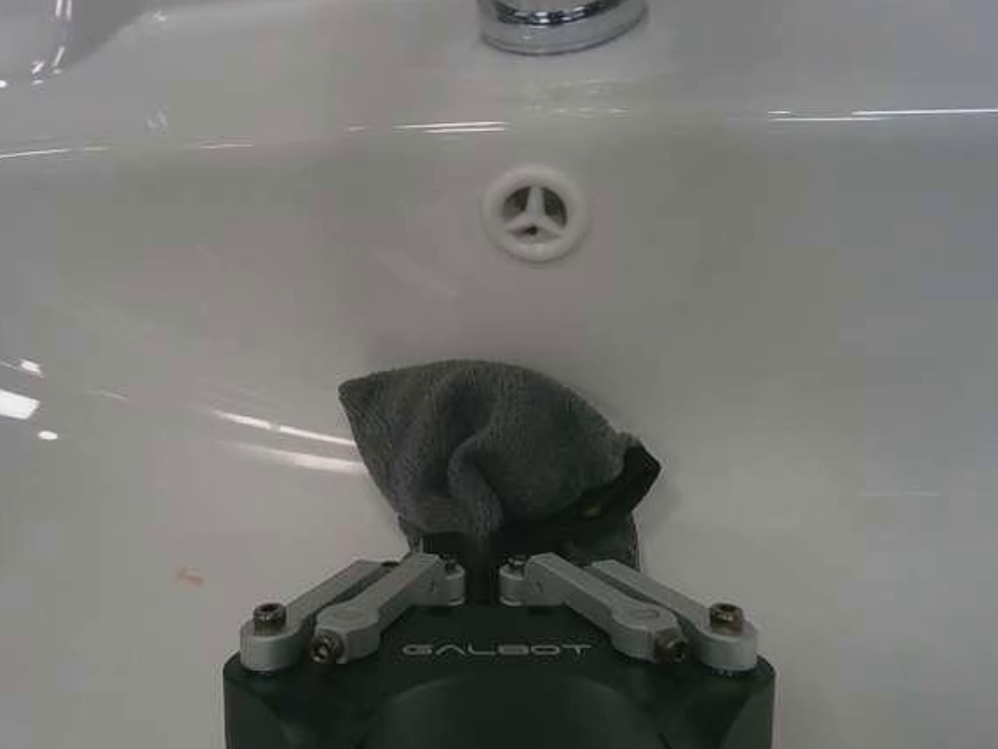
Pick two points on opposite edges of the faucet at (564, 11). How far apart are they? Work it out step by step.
Real size ≈ 4.8 cm
Opposite edges: (479, 11), (645, 11)
Size in the image = 645 - 479 = 166 px
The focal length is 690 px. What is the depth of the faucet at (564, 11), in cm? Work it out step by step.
Distance = focal length · real size / size in the image = 690 · 4.8 / 166 = 20.0 cm
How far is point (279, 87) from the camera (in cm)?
21.7
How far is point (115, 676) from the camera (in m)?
0.23
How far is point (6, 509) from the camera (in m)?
0.27
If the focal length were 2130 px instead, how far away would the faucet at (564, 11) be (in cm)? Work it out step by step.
Distance = focal length · real size / size in the image = 2130 · 4.8 / 166 = 61.6 cm
